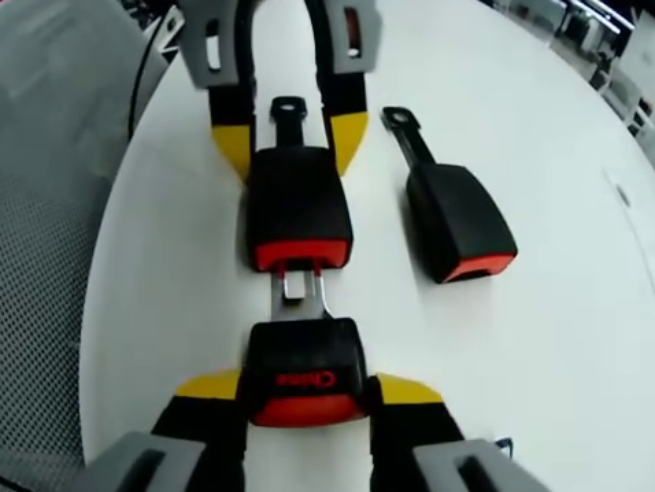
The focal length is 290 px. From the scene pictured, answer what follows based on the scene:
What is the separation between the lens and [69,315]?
0.13 meters

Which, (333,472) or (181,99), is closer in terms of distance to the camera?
(333,472)

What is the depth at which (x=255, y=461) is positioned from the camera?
4.07 inches

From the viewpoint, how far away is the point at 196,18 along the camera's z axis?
3.50 inches

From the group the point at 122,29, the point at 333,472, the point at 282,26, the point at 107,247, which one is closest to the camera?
the point at 333,472

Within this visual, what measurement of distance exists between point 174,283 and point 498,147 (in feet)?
0.94

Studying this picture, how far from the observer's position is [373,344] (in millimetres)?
137

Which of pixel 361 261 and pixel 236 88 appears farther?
pixel 361 261

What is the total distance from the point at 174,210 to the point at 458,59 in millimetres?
420

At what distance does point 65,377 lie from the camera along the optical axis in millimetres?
108

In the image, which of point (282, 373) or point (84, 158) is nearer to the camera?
point (282, 373)

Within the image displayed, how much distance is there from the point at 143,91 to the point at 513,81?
509 mm

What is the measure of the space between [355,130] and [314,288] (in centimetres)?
8.7

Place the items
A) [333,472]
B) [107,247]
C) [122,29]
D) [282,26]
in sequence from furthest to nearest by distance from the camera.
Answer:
[282,26] > [122,29] > [107,247] > [333,472]

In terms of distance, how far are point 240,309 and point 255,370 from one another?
4.0 centimetres

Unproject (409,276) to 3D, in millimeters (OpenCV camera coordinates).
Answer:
(46, 17, 157)

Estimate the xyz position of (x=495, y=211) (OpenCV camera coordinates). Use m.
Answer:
(0.100, -0.020, 0.150)

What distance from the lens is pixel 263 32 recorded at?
0.997 ft

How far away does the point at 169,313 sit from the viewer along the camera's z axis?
5.17 inches

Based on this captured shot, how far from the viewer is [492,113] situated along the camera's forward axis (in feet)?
0.86

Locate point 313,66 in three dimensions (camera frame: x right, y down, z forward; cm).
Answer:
(-1.0, -18.5, 25.8)

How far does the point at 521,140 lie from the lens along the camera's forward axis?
247 millimetres
